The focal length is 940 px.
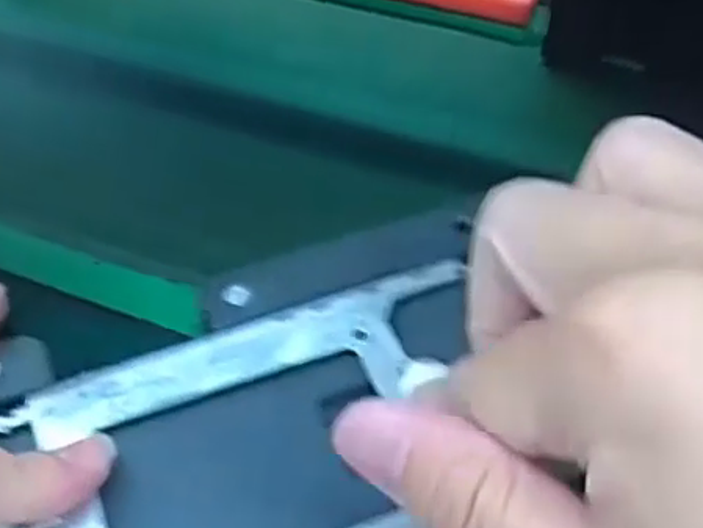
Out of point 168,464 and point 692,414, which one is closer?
point 692,414

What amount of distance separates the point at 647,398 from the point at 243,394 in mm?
118

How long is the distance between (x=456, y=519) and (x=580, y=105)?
0.696 m

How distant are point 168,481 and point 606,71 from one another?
655mm

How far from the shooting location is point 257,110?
937 mm

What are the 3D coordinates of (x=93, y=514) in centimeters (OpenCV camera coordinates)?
(-5.7, 5.6, 20.4)

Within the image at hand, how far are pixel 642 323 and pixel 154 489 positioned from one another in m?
0.121

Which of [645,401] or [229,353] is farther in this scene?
[229,353]

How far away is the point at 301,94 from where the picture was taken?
89.6cm

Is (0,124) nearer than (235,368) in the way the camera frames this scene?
No

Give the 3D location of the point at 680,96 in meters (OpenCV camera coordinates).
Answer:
(0.260, -0.133, 0.769)

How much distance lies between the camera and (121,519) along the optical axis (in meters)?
0.204

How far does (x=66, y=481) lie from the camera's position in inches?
7.81

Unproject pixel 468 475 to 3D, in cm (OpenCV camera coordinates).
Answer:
(2.0, 3.6, 16.1)

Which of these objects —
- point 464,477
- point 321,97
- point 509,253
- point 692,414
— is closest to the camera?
point 692,414

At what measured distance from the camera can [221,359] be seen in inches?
9.11

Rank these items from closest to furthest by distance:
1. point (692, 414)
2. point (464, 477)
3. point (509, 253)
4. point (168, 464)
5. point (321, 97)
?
point (692, 414) → point (464, 477) → point (509, 253) → point (168, 464) → point (321, 97)

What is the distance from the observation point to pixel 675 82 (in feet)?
2.516

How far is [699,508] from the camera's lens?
129 millimetres

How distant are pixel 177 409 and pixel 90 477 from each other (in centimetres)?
2.9

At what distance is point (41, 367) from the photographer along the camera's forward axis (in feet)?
0.750

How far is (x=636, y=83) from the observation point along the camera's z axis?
2.554 feet
